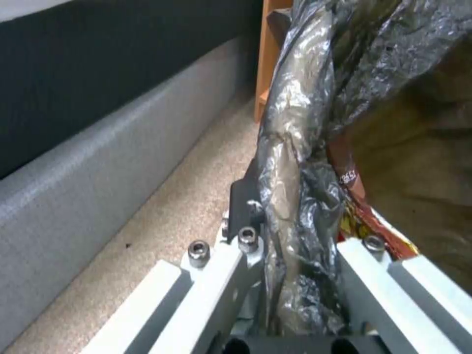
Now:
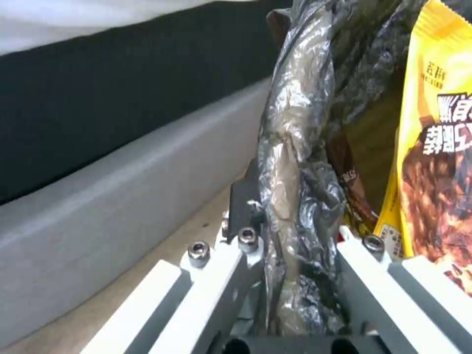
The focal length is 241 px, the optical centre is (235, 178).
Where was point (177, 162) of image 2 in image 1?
[84, 175]
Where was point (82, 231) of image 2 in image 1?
out of view
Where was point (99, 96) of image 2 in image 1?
out of view
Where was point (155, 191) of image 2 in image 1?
[59, 212]
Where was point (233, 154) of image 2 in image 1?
[162, 156]
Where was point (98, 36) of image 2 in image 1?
out of view
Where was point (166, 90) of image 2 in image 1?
[56, 98]
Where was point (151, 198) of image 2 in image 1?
[54, 221]
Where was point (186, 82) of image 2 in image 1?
[83, 86]
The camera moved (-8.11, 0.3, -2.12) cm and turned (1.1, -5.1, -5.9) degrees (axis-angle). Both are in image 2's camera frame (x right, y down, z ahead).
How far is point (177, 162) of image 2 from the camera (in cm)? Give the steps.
In image 1: (84, 175)
Lens distortion: small
Without the rotation = (84, 175) rotated by (-1.1, 5.1, 5.9) degrees = (113, 166)
Parallax in x = 113 - 177 = -64 px
Pixels from centre = 113 - 235 = -122 px
Depth = (focal length · move right - pixels from centre · move ahead) / parallax = (241 · (-8.11) - (-122) · (-2.12)) / (-64) = (-1954.51 - 258.64) / (-64) = -2213.15 / (-64) = 34.6 cm
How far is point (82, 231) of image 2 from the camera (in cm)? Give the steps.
In image 1: out of view, so can't triangulate
Depth by eye ≈ 26.6 cm
